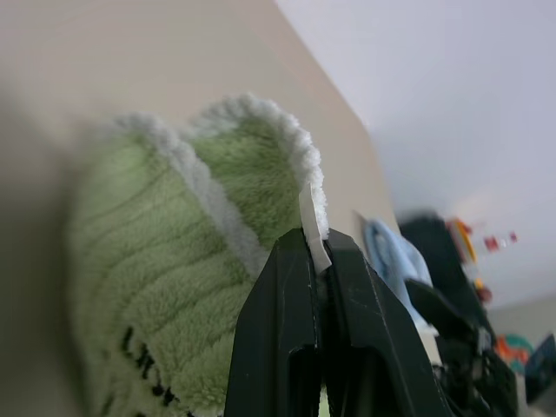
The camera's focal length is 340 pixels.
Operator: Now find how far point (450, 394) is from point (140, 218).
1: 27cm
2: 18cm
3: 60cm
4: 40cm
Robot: 1
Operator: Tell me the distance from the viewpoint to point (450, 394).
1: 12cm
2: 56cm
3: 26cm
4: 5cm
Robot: 3
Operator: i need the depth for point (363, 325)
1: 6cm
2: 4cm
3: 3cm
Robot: 1
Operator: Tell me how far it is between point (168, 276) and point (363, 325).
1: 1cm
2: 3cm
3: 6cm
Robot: 3
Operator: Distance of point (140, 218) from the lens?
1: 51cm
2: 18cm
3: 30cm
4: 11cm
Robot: 4
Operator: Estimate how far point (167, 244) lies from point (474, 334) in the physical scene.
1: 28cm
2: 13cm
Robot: 1
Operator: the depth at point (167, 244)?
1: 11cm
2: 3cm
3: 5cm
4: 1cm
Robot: 1
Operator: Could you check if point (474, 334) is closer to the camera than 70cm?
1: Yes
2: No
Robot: 1
